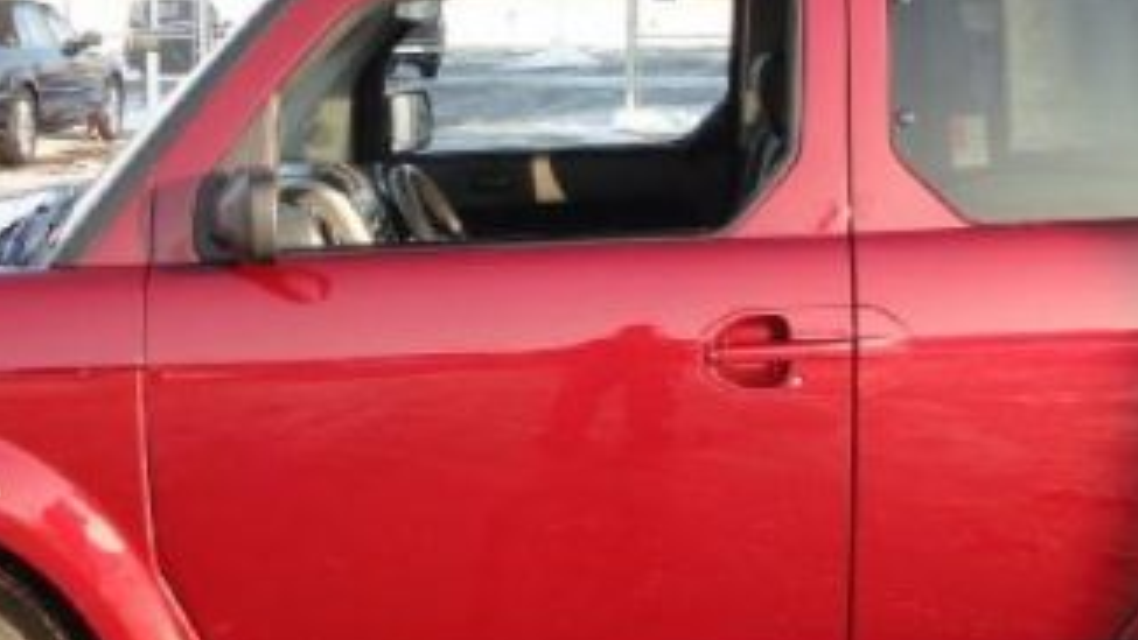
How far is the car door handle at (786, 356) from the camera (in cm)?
310.4
